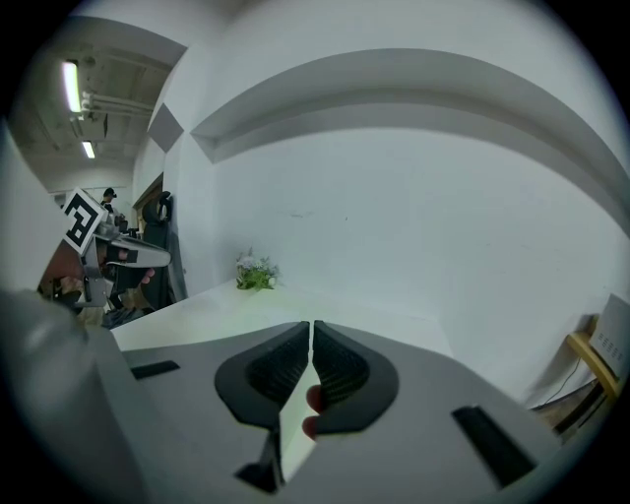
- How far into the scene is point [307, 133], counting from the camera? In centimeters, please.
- approx. 43.4cm
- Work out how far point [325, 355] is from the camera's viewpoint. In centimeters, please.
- approx. 9.1cm
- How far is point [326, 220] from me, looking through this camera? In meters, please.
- approx. 0.463m
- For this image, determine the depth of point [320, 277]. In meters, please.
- approx. 0.505m
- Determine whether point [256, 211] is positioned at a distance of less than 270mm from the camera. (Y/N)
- N
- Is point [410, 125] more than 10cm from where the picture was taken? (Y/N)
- Y
